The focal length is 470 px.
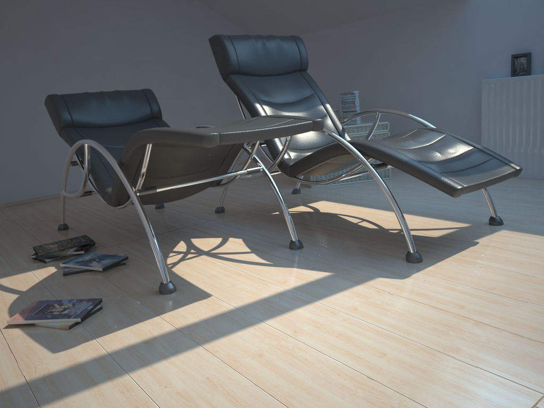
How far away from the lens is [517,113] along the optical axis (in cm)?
372

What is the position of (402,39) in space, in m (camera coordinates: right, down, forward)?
(1.26, -1.59, 4.54)

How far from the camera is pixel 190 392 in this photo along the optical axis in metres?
1.34

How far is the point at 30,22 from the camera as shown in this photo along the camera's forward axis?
14.8 feet

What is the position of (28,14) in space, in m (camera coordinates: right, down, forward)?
(-2.32, -1.80, 4.49)

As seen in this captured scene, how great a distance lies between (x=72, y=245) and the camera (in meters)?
2.76

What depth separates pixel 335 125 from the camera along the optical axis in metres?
3.32

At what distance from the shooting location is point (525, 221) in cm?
266

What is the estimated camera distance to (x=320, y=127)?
2.08m

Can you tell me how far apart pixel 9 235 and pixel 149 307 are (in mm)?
2019

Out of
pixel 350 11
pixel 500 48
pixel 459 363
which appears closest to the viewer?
pixel 459 363

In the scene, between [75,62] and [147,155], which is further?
[75,62]

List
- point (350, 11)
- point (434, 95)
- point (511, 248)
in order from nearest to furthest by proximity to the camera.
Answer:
point (511, 248)
point (434, 95)
point (350, 11)

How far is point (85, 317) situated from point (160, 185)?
0.91 metres

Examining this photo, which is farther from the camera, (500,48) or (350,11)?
(350,11)

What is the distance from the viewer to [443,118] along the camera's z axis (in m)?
4.37

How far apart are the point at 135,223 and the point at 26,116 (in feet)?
6.76

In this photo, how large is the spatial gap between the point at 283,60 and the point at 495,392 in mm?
2716

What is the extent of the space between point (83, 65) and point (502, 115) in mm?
4005

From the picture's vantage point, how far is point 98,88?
4.96 meters

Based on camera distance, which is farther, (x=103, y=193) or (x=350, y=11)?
(x=350, y=11)

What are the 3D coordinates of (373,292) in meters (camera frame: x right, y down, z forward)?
(0.41, 0.36, 1.89)

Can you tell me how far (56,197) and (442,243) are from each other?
393 cm
